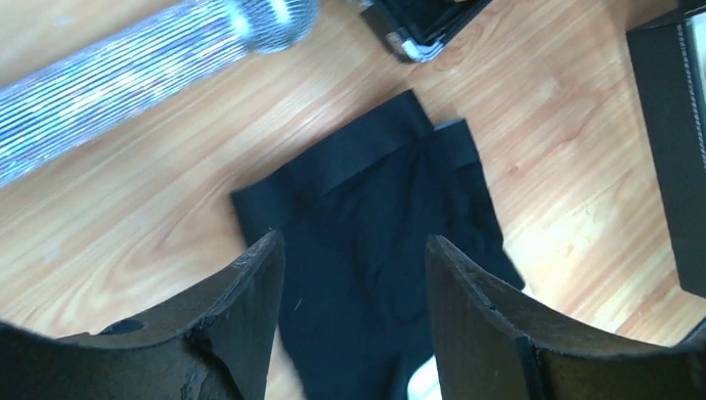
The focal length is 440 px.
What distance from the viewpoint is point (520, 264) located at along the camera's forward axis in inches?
13.71

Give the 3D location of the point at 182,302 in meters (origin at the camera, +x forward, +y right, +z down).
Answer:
(0.089, -0.034, 0.020)

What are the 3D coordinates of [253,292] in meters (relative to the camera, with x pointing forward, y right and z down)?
(0.100, -0.022, 0.021)

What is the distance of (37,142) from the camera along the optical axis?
0.207 m

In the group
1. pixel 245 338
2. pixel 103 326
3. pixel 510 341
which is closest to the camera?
pixel 510 341

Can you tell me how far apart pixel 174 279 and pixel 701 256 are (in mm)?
419

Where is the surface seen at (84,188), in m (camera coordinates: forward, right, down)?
(0.247, -0.150, -0.006)

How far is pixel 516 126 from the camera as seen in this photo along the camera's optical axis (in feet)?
1.065

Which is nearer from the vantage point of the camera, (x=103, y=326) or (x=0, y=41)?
(x=0, y=41)

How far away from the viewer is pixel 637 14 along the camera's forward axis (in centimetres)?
34.1

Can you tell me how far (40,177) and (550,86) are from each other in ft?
1.109

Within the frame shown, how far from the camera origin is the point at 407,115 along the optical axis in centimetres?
27.8

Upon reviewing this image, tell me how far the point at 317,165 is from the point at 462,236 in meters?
0.114

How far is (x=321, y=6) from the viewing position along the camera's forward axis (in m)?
0.267

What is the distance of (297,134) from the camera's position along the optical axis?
0.277 meters

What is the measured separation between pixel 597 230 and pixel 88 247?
373 millimetres

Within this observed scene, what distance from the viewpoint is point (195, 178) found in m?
0.264

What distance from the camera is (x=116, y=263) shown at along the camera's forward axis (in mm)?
259

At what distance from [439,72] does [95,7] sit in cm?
20.7

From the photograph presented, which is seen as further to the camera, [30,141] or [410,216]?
[410,216]

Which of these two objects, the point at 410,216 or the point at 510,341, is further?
the point at 410,216

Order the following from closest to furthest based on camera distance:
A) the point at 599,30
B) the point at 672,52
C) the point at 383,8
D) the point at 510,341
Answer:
the point at 510,341
the point at 383,8
the point at 672,52
the point at 599,30

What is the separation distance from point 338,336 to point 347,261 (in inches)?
1.95
